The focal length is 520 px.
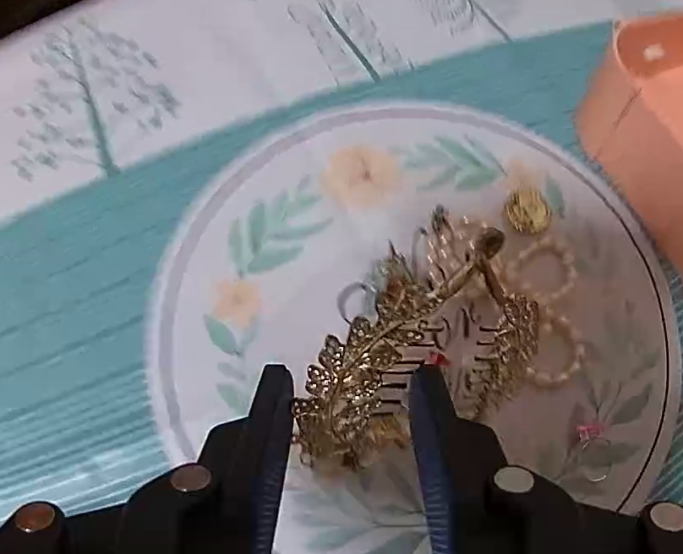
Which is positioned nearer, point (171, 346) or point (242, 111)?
point (171, 346)

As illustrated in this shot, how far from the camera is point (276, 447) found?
0.331 ft

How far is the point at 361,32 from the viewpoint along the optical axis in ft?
0.79

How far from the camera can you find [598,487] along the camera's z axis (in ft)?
0.51

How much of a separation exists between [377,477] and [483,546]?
3.65 inches

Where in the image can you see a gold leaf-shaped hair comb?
(389,355)

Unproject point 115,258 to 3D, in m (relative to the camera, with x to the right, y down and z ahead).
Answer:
(-0.087, -0.006, 0.188)

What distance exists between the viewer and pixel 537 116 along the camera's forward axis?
0.726 ft

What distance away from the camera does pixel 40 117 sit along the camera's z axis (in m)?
0.22

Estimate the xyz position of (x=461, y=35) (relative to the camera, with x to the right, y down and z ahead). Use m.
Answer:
(0.062, -0.124, 0.243)

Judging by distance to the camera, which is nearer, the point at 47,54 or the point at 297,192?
the point at 297,192

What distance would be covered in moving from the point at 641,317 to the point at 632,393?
32mm

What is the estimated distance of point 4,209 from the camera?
19.5 cm

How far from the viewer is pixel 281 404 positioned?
110 mm

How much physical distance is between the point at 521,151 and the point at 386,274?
0.281 ft

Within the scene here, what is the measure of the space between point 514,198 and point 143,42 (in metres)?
0.20

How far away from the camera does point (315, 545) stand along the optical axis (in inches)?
5.86

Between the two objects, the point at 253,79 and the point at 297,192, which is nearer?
the point at 297,192
